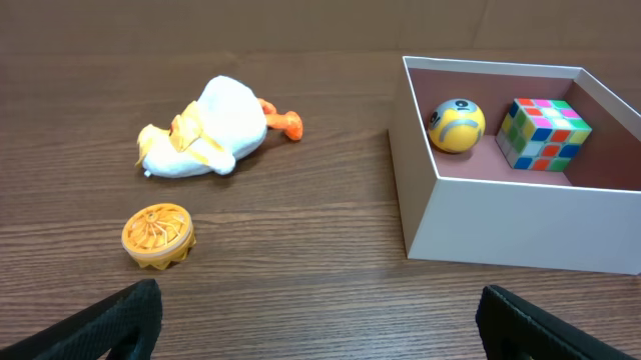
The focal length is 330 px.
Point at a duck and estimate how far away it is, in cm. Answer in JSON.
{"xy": [214, 134], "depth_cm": 30.2}
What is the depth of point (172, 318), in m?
0.226
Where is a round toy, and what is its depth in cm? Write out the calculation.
Location: (457, 120)
Opposite edges: (438, 107), (475, 144)
Size in the image = √((475 − 438)² + (144 − 107)²) = 52 px
True size ≈ 5.5 cm
Distance from the camera = focal length × true size ÷ size in the image = 330 × 5.5 ÷ 52 = 34.9 cm
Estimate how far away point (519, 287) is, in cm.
25.3
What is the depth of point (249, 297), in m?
0.239
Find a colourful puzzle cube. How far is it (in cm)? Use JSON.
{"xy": [544, 131], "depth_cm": 32.1}
